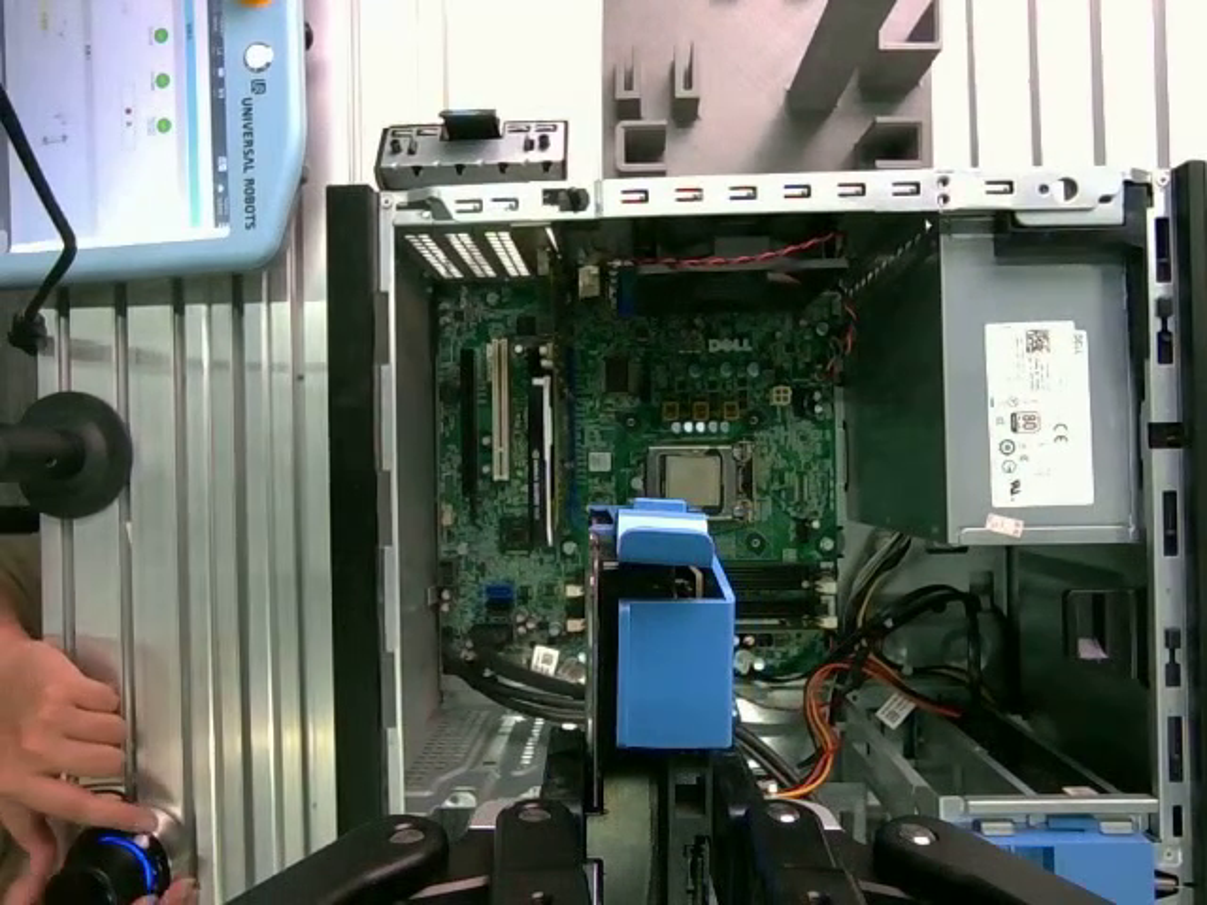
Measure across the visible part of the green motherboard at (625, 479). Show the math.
Actual size ≈ 24.1 cm
Endpoints: (440, 479), (834, 479)
Apparent size = 834 - 440 = 394 px
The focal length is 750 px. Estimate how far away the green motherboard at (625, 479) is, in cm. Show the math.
Distance = focal length * actual size / apparent size = 750 * 24.1 / 394 = 45.9 cm
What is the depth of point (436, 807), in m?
0.316
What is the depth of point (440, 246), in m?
0.386
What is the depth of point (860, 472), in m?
0.436
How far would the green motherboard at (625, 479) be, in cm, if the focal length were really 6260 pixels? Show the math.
Distance = focal length * actual size / apparent size = 6260 * 24.1 / 394 = 382.9 cm
